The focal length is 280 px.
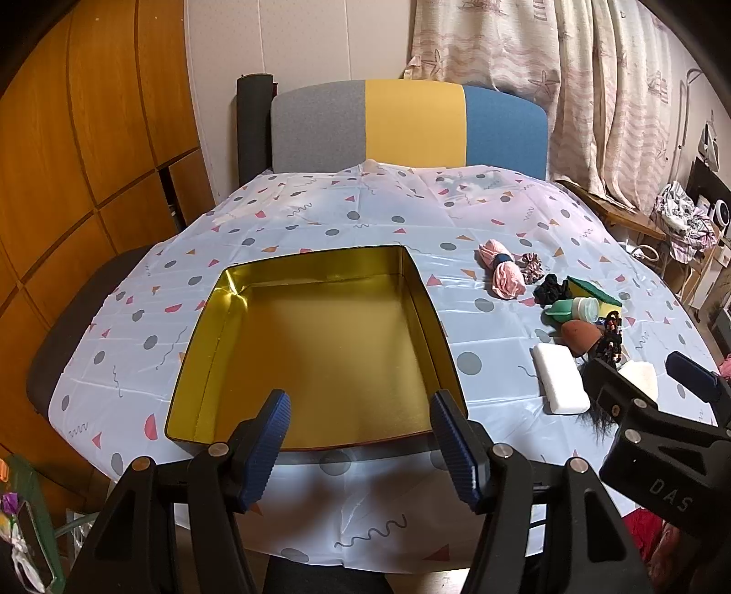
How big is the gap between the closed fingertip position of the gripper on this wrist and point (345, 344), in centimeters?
20.6

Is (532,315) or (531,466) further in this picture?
(532,315)

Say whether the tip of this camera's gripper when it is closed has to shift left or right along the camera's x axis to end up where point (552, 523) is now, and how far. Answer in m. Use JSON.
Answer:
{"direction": "right", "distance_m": 0.058}

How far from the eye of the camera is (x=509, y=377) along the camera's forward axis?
289 millimetres

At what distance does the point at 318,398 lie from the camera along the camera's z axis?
0.944ft

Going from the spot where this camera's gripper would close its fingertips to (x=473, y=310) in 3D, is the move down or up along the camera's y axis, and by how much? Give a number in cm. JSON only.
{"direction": "up", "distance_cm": 4.7}

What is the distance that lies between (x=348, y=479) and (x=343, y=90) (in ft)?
3.772

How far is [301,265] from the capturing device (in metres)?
0.405

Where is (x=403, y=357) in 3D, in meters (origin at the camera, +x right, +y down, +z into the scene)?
(0.051, 0.044, 0.318)

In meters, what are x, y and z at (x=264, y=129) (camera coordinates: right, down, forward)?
(-0.400, -0.799, 0.941)

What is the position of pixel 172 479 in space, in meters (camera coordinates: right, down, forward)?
(-0.057, 0.049, 0.061)

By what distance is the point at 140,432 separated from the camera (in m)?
0.246

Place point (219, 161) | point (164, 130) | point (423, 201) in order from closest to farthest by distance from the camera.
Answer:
point (423, 201), point (164, 130), point (219, 161)

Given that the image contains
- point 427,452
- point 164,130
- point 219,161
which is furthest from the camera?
point 219,161

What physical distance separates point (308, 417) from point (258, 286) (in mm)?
239

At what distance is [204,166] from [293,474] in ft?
5.105

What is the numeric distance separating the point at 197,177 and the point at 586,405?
5.385ft

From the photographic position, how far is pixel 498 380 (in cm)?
28.7

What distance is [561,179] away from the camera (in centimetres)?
94.3

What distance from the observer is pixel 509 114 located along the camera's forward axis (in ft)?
2.474

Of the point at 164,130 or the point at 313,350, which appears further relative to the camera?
the point at 164,130

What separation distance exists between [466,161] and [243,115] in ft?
3.112

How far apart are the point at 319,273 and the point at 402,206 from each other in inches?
14.10

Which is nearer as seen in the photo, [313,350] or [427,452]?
[427,452]

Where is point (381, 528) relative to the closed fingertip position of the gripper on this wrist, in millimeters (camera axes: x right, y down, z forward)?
(19, 144, 59)

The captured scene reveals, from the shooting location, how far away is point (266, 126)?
0.934 m

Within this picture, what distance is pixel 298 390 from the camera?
0.971ft
